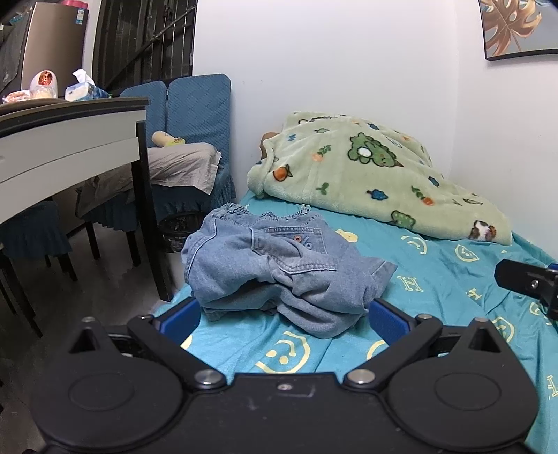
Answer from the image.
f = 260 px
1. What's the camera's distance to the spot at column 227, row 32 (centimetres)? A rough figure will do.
102 cm
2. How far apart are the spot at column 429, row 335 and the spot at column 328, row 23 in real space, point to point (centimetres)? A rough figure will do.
145 cm
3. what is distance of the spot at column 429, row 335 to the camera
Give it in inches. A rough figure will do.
3 in
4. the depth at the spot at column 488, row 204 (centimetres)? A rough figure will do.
69 cm
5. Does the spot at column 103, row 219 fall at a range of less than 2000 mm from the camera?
yes
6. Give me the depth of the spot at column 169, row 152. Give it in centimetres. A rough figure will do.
91 cm
